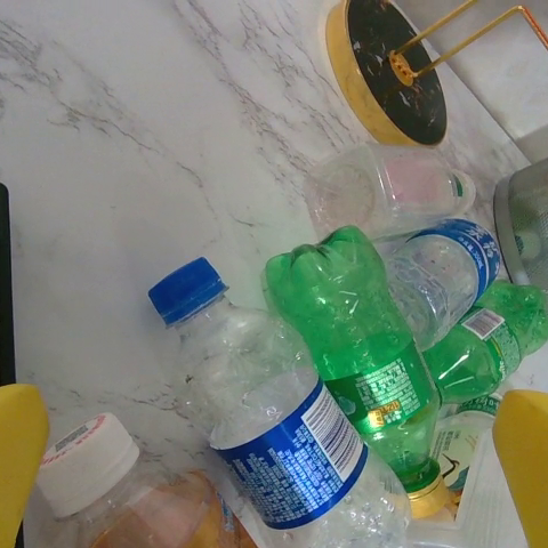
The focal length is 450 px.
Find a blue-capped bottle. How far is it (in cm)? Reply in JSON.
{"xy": [248, 387], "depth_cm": 17.5}
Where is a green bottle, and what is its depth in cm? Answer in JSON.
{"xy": [507, 325], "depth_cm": 31.2}
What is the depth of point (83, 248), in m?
0.193
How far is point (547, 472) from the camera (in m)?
0.079
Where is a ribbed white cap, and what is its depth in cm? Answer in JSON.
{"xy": [93, 457], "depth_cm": 13.7}
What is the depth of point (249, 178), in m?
0.269
